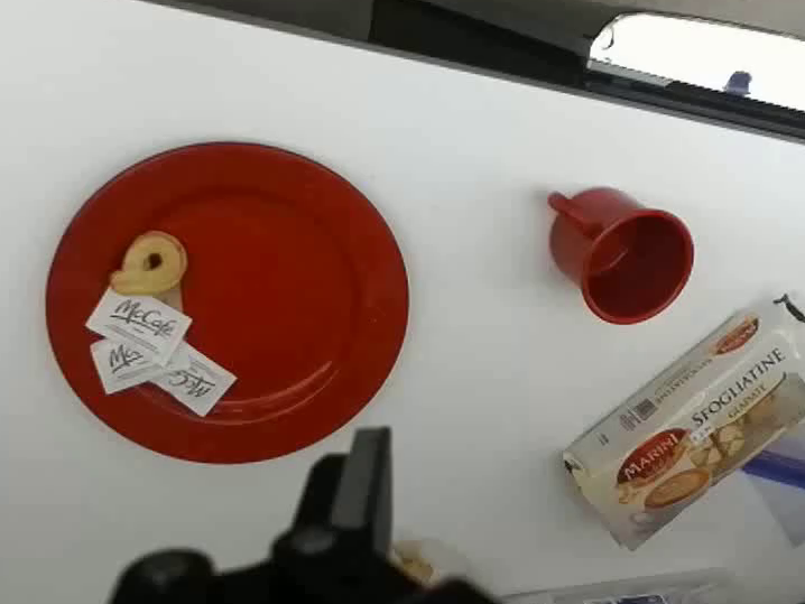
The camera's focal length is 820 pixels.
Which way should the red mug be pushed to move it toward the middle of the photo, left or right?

left

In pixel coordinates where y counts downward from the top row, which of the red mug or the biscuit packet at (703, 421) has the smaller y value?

the red mug

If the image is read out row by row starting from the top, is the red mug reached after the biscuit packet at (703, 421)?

no

